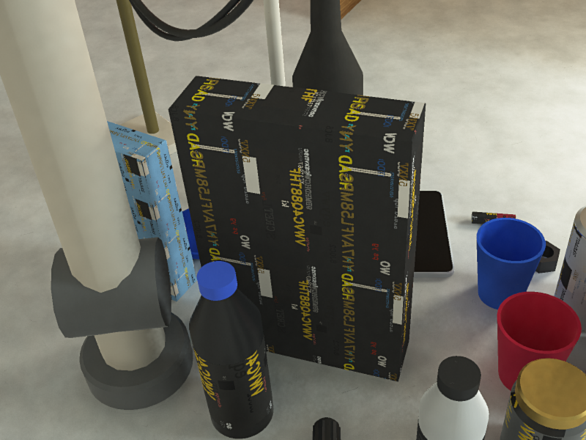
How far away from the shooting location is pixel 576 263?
67.0cm

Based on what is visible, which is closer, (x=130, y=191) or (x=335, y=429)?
(x=335, y=429)

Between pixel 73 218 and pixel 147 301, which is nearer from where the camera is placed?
pixel 73 218

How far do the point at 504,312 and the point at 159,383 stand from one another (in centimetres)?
32.6

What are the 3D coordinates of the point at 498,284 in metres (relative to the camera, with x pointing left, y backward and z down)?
(-0.206, -0.711, 0.064)

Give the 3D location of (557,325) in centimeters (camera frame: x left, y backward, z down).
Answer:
(-24.4, -65.4, 9.7)

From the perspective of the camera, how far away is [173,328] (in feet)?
2.312

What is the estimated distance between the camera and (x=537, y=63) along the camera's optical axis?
3.647 feet

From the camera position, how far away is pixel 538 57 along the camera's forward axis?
3.691 feet

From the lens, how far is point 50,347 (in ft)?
2.433

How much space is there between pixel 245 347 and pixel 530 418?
22.7cm

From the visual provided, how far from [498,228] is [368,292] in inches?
7.83

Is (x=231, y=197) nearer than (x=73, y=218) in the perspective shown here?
No

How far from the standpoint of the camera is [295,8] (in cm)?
131.5

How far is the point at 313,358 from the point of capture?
70.1cm

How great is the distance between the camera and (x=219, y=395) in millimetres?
605

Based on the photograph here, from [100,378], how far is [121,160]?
205 mm
